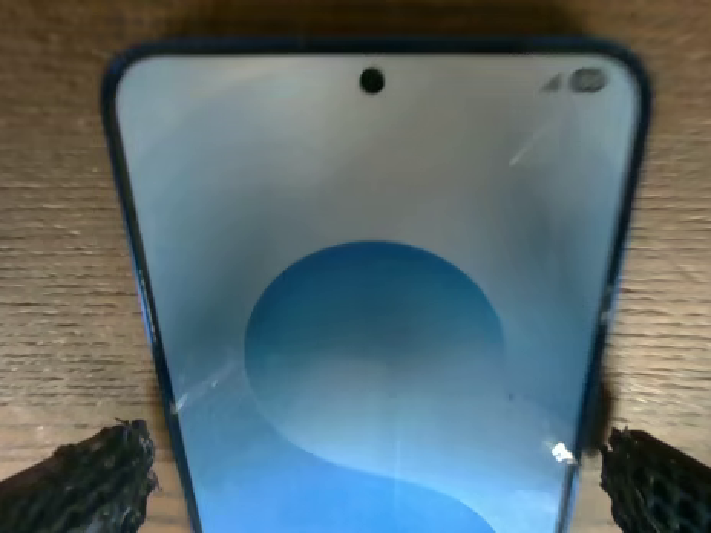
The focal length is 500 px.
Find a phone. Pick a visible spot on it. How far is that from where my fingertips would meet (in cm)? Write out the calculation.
Where the fingertips would meet: pixel (382, 452), depth ≈ 9.5 cm
Phone: pixel (377, 184), depth ≈ 7.7 cm
Forward = object depth - fingertip depth = 7.7 - 9.5 = -1.8 cm
Right of the fingertips ≈ 0.0 cm
Down from the fingertips ≈ -4.8 cm
Total distance = √(forward² + right² + down²) = √((-1.8)² + 0.0² + (-4.8)²) = 5.1 cm
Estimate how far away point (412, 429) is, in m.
0.095
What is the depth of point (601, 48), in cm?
7.3
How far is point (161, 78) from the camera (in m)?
0.070
